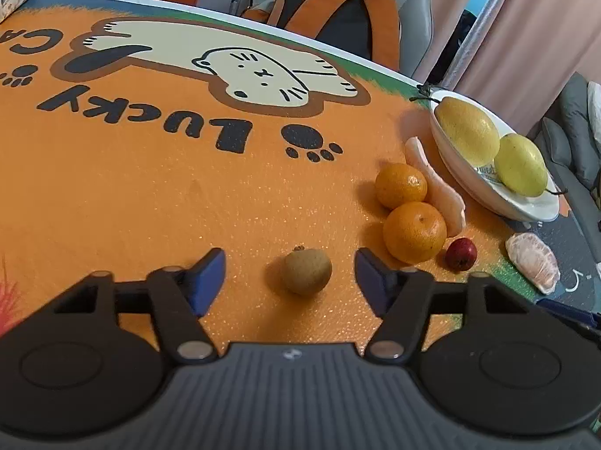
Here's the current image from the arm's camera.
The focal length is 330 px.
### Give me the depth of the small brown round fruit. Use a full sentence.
The camera is separated from the small brown round fruit by 0.164 metres.

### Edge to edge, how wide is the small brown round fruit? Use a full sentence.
The estimated width of the small brown round fruit is 0.028 metres.

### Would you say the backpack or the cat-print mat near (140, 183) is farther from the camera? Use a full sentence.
Between the backpack and the cat-print mat, the greater distance from the camera belongs to the backpack.

